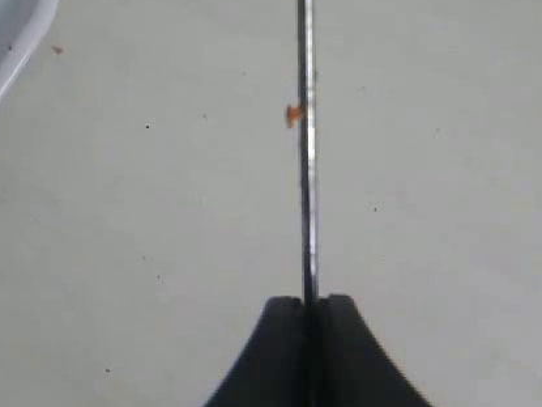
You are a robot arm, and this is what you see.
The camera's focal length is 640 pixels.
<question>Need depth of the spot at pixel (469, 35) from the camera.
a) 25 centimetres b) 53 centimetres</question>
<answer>a</answer>
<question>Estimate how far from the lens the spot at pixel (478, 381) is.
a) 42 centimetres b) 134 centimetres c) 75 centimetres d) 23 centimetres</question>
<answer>d</answer>
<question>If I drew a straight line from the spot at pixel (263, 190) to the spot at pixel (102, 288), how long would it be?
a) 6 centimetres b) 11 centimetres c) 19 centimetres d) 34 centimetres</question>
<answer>a</answer>
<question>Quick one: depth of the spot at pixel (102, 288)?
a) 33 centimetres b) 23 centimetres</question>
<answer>b</answer>
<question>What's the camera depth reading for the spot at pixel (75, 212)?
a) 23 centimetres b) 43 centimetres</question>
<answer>a</answer>
